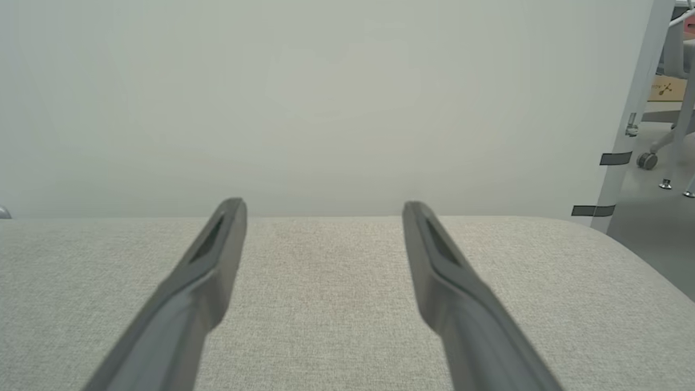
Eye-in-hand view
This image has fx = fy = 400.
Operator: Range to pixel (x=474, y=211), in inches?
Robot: Roughly 27.7 inches.
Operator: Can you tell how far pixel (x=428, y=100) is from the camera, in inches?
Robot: It's 24.3 inches away.
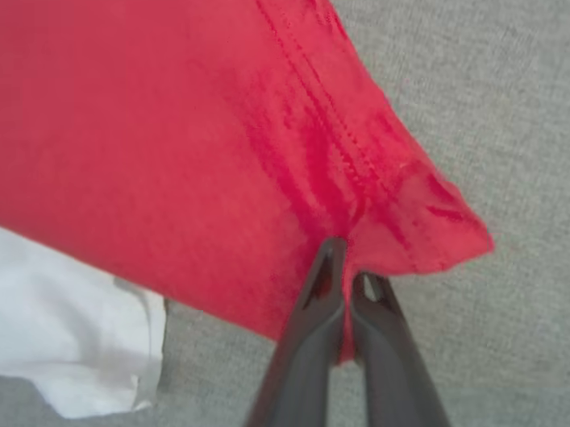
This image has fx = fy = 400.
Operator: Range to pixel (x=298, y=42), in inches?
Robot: Roughly 5.4 inches.
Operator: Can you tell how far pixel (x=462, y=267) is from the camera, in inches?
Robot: It's 5.1 inches away.
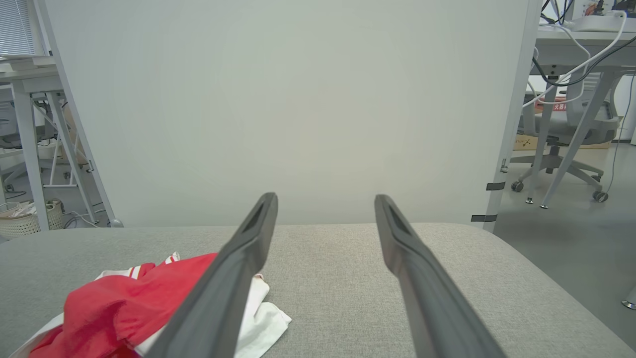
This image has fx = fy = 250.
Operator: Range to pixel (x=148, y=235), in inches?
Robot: Roughly 19.1 inches.
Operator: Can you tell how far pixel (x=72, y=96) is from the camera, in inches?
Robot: It's 26.9 inches away.
